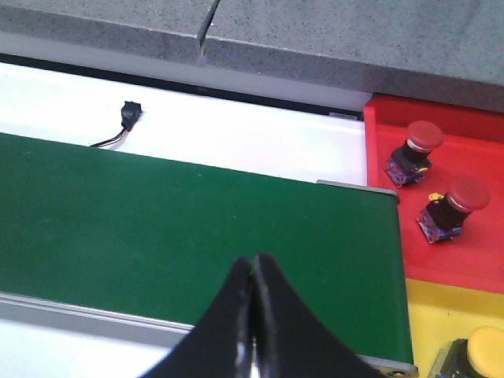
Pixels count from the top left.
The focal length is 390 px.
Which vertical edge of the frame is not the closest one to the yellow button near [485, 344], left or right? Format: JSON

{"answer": "left"}

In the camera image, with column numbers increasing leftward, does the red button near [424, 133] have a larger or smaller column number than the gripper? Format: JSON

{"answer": "smaller"}

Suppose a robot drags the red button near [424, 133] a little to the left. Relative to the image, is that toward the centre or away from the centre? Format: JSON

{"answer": "toward the centre"}

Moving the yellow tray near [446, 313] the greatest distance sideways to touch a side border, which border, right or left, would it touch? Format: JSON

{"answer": "left"}

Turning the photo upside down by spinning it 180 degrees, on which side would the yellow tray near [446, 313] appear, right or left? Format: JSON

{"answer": "left"}

